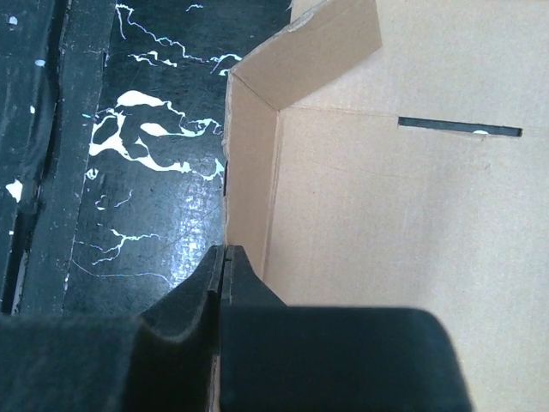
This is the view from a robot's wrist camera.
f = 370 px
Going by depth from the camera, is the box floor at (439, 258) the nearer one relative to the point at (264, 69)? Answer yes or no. No.
